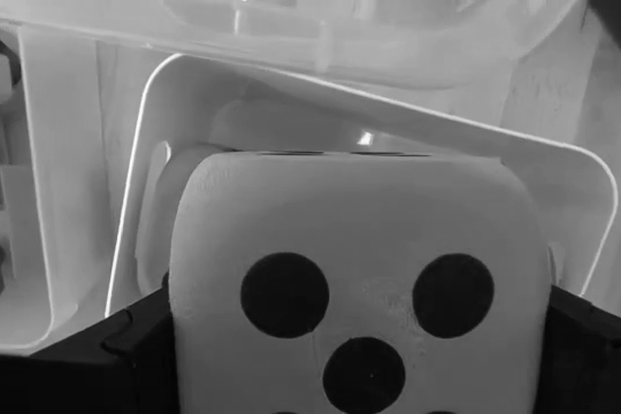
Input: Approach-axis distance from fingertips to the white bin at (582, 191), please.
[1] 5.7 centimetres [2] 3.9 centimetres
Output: 1
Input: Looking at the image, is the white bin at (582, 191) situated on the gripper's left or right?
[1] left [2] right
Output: 2
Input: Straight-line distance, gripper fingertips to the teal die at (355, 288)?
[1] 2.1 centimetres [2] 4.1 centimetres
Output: 2
